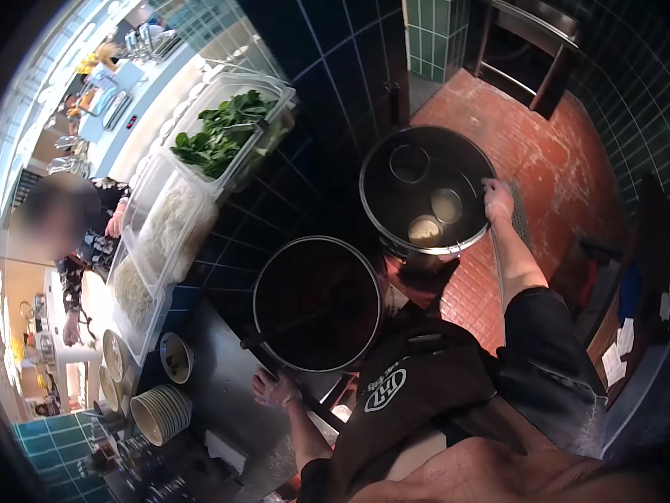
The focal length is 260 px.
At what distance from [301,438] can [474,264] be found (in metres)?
1.232

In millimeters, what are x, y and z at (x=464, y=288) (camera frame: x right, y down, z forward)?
(697, 195, 1246)

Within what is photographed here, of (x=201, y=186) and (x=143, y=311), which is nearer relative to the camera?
(x=201, y=186)

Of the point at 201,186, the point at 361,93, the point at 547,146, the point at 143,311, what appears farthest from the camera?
the point at 547,146

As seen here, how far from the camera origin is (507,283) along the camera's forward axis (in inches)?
14.75

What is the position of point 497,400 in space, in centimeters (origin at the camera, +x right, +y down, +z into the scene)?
(15.3, 14.2, 17.8)

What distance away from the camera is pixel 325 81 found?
522 millimetres

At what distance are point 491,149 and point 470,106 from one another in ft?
1.238

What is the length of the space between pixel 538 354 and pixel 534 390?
4.8 cm

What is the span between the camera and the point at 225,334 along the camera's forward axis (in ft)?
2.289

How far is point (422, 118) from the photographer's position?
1402 mm

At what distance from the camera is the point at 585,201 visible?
3.601ft

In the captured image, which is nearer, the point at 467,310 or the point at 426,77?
the point at 467,310

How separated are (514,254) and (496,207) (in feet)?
0.561

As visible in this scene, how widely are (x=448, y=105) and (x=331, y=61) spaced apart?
1.406m

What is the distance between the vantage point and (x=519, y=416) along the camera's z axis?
146mm

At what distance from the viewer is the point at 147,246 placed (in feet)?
1.763

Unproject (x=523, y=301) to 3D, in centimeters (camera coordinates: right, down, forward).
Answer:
(26.8, 6.8, 28.9)

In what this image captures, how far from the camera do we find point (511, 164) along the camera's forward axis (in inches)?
50.01

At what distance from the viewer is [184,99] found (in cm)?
176.8

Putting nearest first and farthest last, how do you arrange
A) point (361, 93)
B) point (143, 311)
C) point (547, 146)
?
1. point (143, 311)
2. point (361, 93)
3. point (547, 146)

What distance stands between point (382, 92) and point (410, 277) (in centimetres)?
76.2

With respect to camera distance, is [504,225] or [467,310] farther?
[467,310]
